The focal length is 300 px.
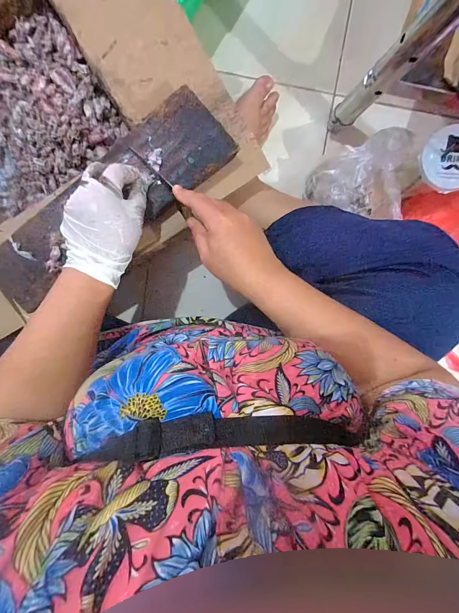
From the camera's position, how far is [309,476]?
7.99 inches

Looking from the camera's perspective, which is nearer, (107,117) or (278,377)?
(278,377)

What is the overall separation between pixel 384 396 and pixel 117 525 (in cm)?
24.4

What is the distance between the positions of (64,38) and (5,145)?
20.7 centimetres

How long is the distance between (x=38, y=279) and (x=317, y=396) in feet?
1.179

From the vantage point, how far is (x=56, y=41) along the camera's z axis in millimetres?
385

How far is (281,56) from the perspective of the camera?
54.5cm

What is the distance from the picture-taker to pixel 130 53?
377 mm

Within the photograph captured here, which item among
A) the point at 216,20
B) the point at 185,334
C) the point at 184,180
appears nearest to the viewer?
the point at 185,334

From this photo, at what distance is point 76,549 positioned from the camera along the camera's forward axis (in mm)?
150

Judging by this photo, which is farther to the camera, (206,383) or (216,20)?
(216,20)

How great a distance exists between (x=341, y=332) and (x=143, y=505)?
251mm

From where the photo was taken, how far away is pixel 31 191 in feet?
1.630

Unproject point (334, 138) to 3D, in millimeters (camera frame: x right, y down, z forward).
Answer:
(193, -312, 570)

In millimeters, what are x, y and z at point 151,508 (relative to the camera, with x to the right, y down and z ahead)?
(-46, 118, 174)

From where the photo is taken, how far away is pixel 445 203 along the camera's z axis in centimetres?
52.1

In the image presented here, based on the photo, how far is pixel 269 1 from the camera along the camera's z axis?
0.524 meters

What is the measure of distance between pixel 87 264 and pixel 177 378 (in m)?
0.167

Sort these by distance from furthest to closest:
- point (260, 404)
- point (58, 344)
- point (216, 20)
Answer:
1. point (216, 20)
2. point (58, 344)
3. point (260, 404)

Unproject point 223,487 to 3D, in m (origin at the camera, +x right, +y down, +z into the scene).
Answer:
(-0.005, 0.113, 0.188)

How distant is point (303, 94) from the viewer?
1.820 ft

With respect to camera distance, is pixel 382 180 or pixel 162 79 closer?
pixel 162 79

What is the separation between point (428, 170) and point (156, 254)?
453mm
